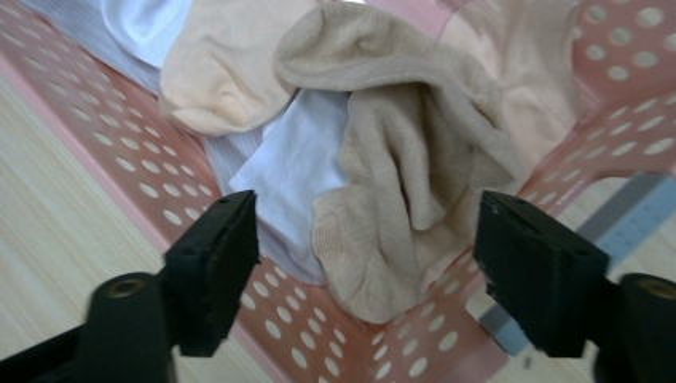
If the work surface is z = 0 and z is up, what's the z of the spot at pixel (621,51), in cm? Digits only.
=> 3
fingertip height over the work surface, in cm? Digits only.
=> 9
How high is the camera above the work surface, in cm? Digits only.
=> 20
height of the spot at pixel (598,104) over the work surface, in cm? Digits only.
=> 0
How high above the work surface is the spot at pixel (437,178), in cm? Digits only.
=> 2
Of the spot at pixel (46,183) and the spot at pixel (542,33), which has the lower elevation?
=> spot at pixel (46,183)
